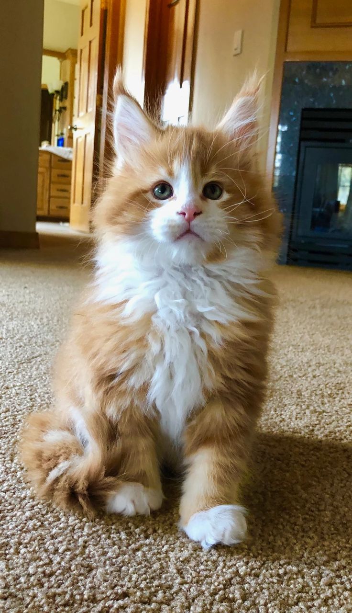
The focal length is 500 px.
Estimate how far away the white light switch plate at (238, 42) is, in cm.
316.4
